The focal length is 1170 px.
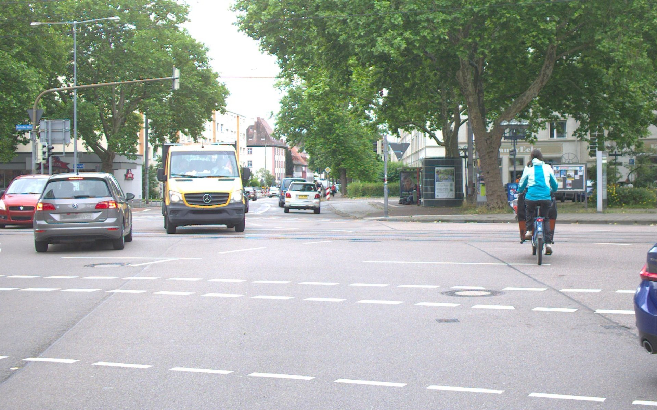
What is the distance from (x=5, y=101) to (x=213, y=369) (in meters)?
59.5

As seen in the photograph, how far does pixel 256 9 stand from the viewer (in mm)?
49582

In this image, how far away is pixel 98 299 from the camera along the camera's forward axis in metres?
14.5

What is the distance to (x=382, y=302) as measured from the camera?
45.3 ft

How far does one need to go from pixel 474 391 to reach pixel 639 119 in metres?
50.4

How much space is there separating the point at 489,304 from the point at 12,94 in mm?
55177

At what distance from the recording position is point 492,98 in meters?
59.7

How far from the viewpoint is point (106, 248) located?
23717 mm

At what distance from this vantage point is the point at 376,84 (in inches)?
2639

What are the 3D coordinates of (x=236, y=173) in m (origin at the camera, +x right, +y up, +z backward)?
(-2.27, 0.68, -29.75)

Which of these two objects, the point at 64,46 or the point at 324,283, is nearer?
the point at 324,283

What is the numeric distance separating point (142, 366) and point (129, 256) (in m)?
12.4

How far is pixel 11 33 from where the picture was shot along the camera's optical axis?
73122 millimetres

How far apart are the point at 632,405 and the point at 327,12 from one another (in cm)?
4016

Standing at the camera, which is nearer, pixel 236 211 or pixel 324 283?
pixel 324 283

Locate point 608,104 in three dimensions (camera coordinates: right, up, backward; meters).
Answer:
(13.14, 4.46, -54.56)

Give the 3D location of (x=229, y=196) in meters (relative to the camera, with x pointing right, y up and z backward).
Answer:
(-2.41, 0.11, -29.02)

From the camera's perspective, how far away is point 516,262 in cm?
1912

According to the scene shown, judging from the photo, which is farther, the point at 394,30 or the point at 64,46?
the point at 64,46

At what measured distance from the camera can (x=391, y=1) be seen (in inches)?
1773

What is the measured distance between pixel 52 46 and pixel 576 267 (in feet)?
190

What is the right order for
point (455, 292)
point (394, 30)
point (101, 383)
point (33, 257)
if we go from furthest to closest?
point (394, 30)
point (33, 257)
point (455, 292)
point (101, 383)

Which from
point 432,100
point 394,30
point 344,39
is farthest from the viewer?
point 432,100
